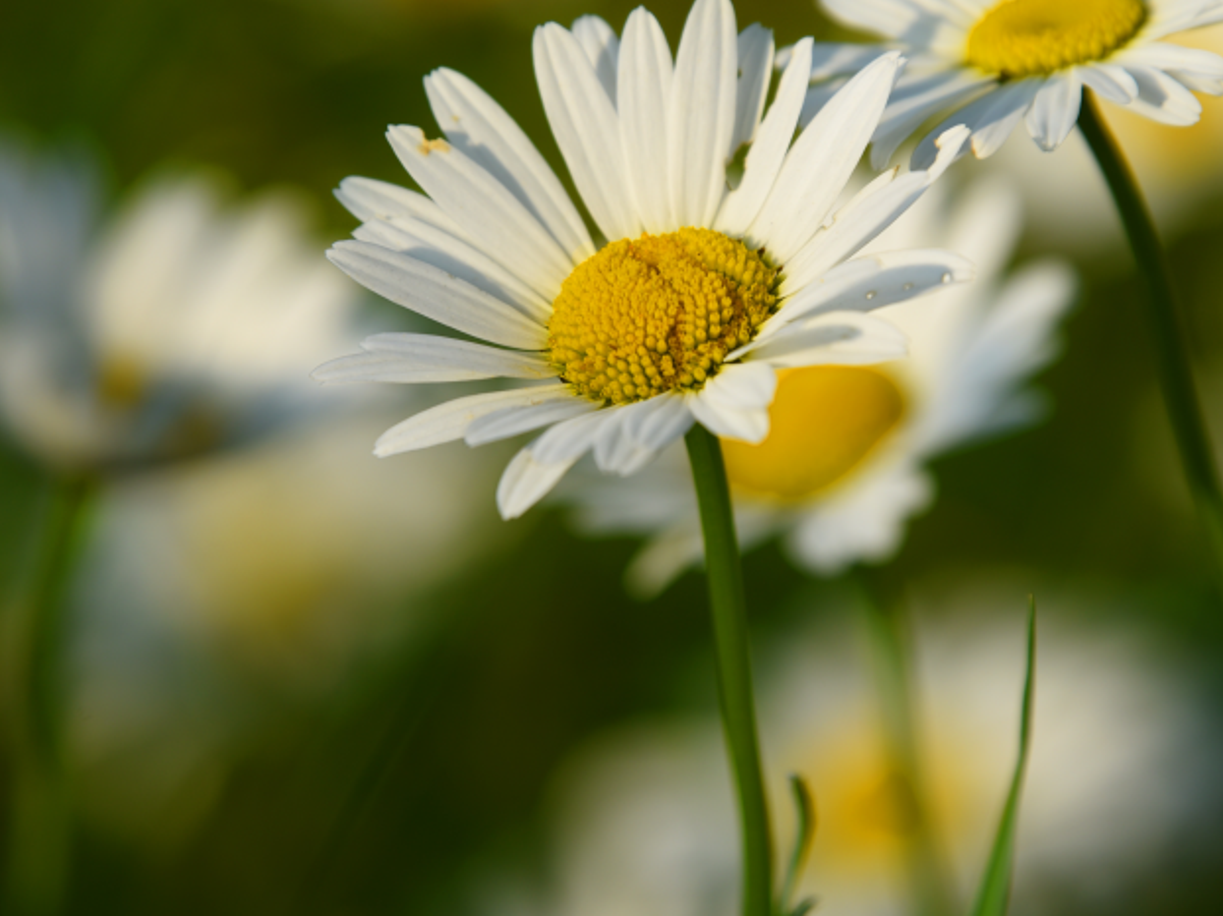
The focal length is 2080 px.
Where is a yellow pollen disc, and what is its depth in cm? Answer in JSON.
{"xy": [657, 313], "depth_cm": 13.9}
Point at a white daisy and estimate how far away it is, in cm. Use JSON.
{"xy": [653, 262], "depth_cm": 14.5}
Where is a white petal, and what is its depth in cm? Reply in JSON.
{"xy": [702, 109], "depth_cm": 14.5}
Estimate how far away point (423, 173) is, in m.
0.144
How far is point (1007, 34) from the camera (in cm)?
15.1
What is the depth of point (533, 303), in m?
0.152
